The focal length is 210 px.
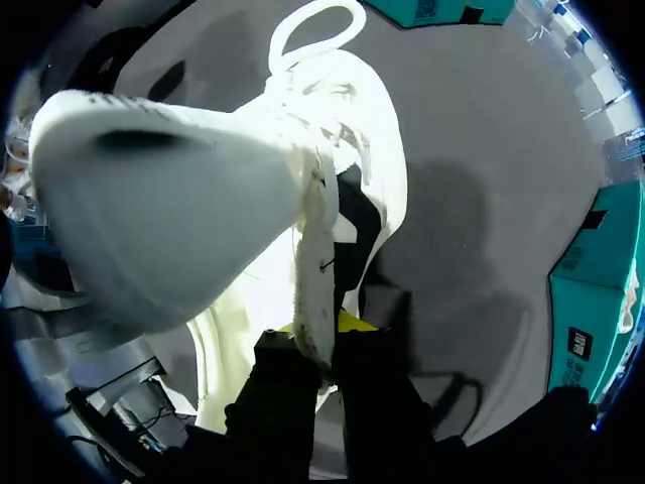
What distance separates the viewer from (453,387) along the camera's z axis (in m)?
0.179

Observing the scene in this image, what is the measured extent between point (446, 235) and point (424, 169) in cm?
6.8

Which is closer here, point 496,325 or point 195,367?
point 496,325

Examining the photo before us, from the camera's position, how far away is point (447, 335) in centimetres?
18.3

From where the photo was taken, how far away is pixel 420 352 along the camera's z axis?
18.7 centimetres

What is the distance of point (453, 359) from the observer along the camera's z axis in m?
0.181

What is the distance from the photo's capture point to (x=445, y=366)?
0.182 meters

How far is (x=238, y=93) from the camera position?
21.6 centimetres

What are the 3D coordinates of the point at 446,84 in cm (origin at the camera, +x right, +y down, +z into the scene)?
(14.7, -17.9, 17.9)

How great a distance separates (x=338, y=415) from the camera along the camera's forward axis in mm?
199

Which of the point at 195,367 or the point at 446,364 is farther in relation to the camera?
the point at 195,367

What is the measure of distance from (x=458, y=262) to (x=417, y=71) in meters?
0.225

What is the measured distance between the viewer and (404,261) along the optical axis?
0.627ft

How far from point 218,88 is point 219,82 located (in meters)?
0.013

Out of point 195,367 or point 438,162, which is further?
point 195,367

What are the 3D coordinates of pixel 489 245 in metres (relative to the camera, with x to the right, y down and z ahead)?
(0.174, 0.013, 0.176)

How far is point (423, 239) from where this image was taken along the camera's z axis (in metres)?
0.188

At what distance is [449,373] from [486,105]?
330 mm

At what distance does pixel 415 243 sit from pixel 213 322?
0.229m

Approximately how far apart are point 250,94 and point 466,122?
258 millimetres

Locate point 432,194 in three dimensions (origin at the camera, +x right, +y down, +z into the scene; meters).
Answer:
(0.105, -0.038, 0.186)
